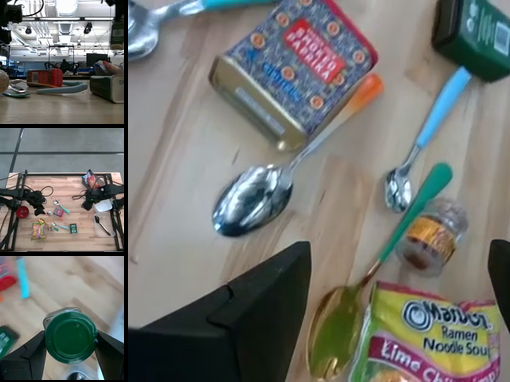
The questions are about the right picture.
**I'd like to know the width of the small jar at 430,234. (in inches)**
Roughly 1.4 in

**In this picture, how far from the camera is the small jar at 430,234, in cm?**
Roughly 25.1 cm

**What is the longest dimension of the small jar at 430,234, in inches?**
Roughly 2.3 in

